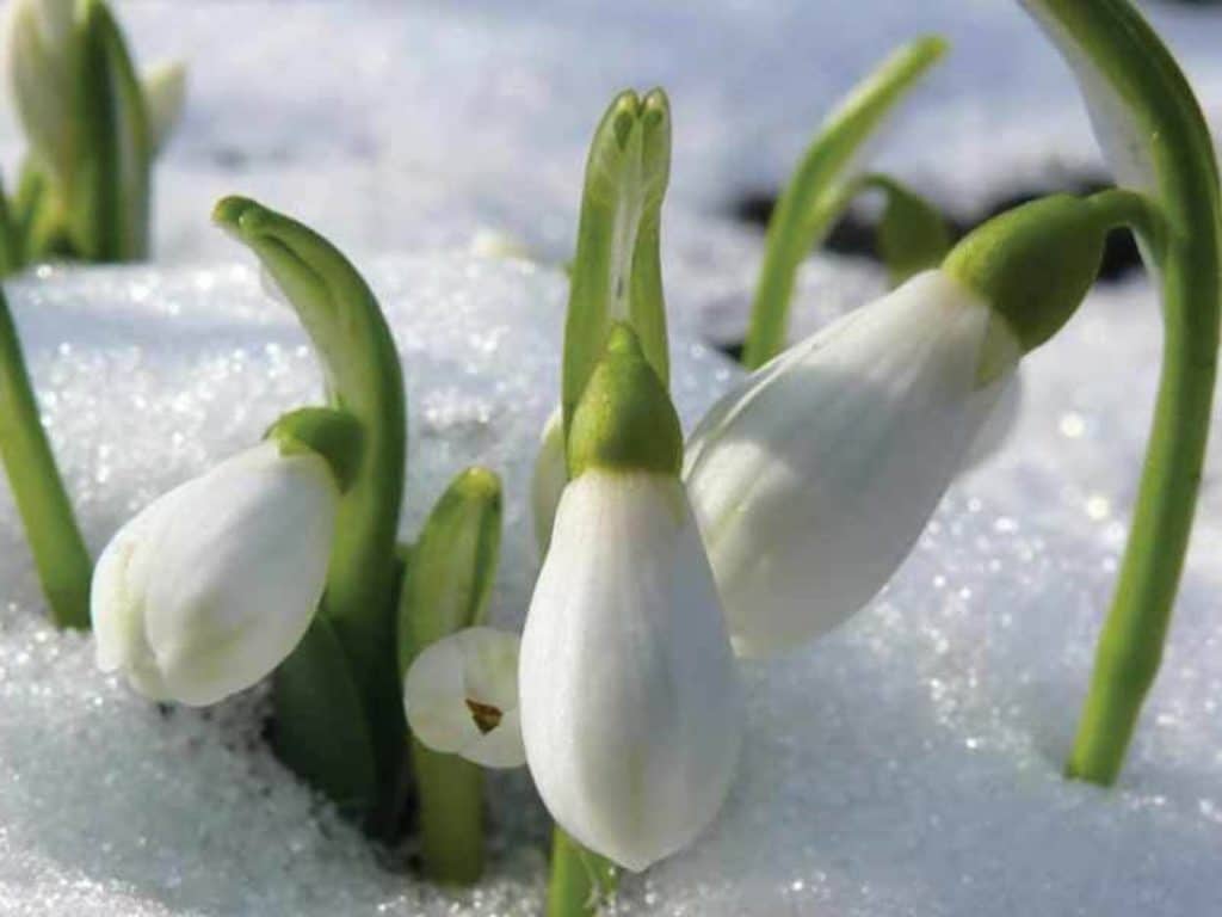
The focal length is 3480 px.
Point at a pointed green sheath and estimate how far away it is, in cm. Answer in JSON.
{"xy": [370, 486], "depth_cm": 24.8}
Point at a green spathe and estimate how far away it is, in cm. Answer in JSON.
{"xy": [619, 241], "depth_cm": 22.8}
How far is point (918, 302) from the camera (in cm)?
21.8
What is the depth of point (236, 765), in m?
0.261
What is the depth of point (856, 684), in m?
0.276
